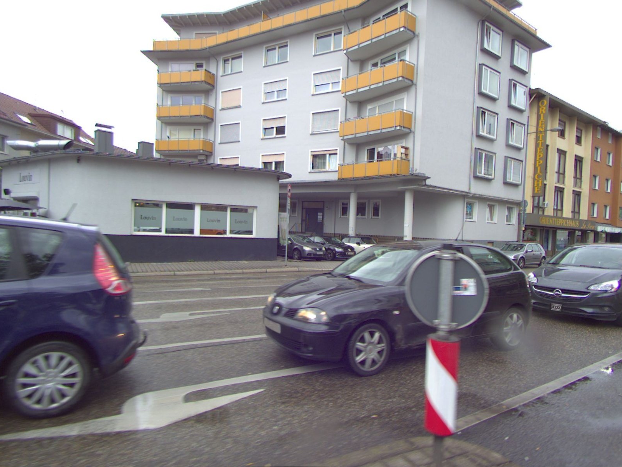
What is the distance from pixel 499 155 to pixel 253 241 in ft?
67.8

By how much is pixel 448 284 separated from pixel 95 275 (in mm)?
2874

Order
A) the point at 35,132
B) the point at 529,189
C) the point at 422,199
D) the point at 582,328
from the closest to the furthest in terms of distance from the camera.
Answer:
the point at 582,328, the point at 422,199, the point at 529,189, the point at 35,132

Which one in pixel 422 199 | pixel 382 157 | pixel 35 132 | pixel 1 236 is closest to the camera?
pixel 1 236

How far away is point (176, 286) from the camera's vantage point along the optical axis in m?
9.77

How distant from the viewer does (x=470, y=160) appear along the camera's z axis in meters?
26.6

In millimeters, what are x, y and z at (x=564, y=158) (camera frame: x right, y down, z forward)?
(23514, -6708, 36776)

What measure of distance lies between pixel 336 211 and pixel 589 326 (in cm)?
2555

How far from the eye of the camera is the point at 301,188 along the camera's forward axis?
2890 cm

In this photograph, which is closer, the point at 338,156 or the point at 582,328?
the point at 582,328

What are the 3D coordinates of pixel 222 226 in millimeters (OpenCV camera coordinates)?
(-4073, -304, 17414)

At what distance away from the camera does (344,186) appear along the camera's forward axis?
27254mm

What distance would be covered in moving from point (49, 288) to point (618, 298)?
336 inches

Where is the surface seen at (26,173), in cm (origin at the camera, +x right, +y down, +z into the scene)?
(-1306, -265, 1698)

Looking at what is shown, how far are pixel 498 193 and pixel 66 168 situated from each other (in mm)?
27243

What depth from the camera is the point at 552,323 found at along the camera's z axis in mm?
7263

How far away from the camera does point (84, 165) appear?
48.6ft

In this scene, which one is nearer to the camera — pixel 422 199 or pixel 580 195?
pixel 422 199

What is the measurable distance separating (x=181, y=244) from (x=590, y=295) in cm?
1430

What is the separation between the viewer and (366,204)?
101ft

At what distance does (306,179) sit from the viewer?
1088 inches

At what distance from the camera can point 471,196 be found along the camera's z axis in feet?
90.0

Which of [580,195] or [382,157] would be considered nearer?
[382,157]
